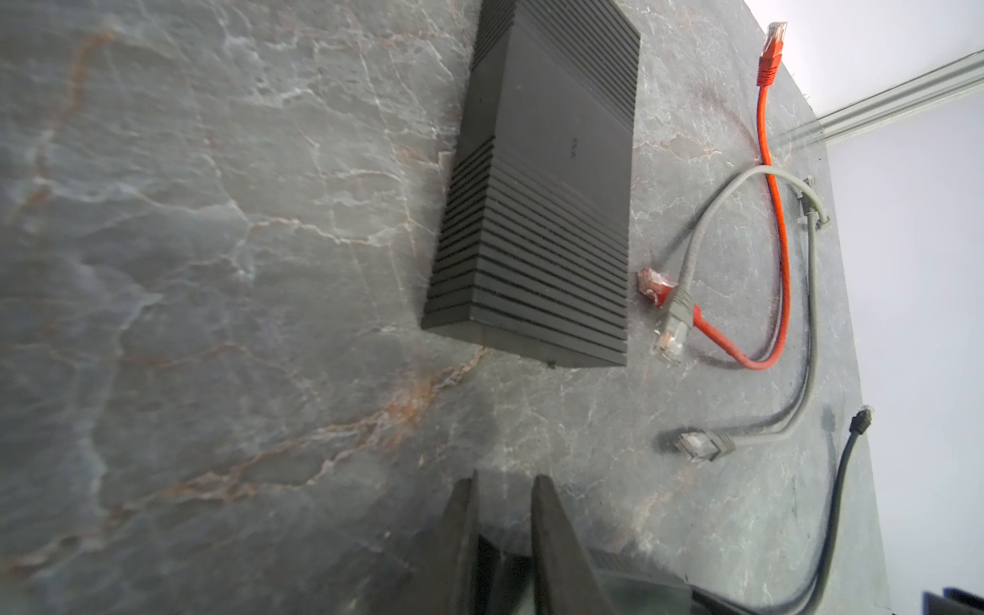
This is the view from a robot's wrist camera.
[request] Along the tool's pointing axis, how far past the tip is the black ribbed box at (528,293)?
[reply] 26 millimeters
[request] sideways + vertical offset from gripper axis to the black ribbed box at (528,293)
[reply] 10 millimeters right; 46 millimeters up
